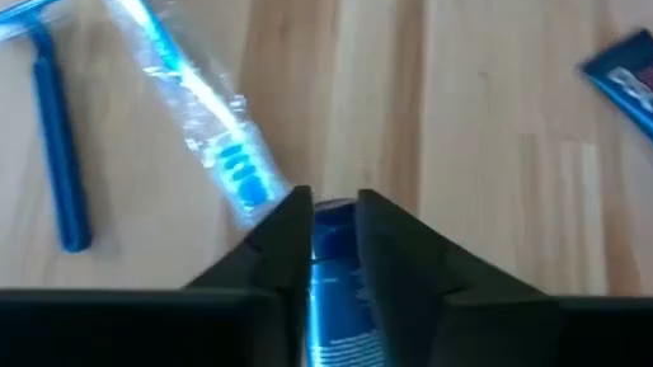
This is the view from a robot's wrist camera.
How far is the blue razor near x=47, y=120 laterally from where the fingertips are?
Options: left by 120mm | right by 120mm
left by 120mm
Would the gripper still be short of the blue razor near x=47, y=120 after advancing 180mm in the direction it points?
Options: No | Yes
No
